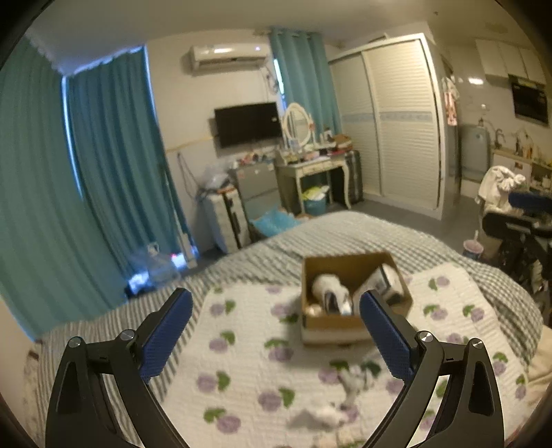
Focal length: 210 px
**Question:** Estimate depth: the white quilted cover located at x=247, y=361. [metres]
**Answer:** Close to 0.38 metres.

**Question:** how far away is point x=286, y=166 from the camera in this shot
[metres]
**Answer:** I'd estimate 2.16 metres.

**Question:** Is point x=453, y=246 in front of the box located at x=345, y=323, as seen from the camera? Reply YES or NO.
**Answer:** NO

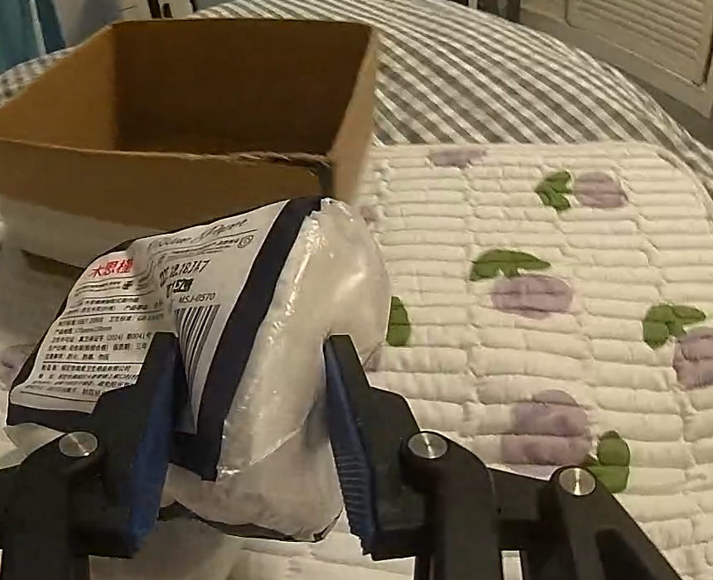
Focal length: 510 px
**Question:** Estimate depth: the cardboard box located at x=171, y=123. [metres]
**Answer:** Close to 0.39 metres.

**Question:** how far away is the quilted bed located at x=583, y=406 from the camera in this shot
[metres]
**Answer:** I'd estimate 0.23 metres.

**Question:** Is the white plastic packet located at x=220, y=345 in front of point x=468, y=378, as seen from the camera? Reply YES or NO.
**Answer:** YES

